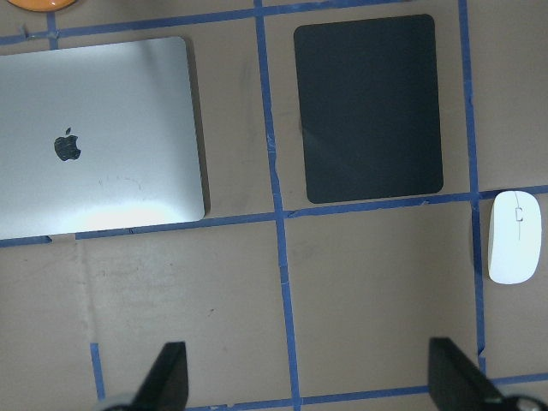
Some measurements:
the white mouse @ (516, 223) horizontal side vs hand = right
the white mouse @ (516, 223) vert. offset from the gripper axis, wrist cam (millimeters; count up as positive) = 3
